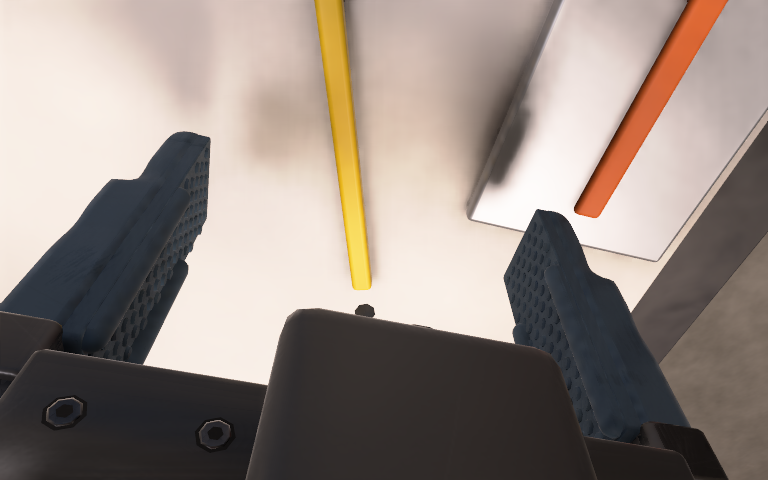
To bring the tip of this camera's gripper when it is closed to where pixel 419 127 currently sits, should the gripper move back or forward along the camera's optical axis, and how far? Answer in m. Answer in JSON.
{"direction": "forward", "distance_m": 0.022}

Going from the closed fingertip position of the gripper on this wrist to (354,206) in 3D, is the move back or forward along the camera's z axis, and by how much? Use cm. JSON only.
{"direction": "forward", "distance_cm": 3.2}

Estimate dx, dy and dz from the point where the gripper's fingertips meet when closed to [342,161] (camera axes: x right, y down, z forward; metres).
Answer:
(-0.010, -0.019, 0.022)

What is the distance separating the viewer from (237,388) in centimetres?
7.1

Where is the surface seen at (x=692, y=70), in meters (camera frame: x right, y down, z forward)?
(0.095, -0.052, 0.162)

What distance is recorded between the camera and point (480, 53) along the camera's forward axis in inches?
6.51

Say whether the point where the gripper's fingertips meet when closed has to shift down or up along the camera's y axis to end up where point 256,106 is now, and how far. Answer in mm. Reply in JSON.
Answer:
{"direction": "up", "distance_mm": 37}

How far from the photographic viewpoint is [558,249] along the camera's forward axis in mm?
140

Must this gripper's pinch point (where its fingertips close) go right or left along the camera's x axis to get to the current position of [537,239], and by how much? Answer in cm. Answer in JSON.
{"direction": "right", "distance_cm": 4.8}

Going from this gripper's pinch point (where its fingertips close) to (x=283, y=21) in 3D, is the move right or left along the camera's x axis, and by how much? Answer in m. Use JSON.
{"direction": "left", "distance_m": 0.027}

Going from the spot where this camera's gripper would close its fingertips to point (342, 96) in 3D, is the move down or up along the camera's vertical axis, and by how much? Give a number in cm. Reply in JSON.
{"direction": "up", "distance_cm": 3.7}

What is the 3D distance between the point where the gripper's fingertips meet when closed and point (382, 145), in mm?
37

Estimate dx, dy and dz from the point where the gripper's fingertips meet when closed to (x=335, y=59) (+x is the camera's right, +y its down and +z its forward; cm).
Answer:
(-1.0, -4.7, 0.1)

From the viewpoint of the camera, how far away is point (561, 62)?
0.527 ft

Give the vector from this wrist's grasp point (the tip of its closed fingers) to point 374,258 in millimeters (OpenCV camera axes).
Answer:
(0, 16, 56)

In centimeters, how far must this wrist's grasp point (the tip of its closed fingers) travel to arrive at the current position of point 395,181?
3.8

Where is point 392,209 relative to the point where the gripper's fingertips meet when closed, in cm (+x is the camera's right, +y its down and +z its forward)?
(0.8, -0.3, 4.2)

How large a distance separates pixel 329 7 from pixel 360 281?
0.10 meters
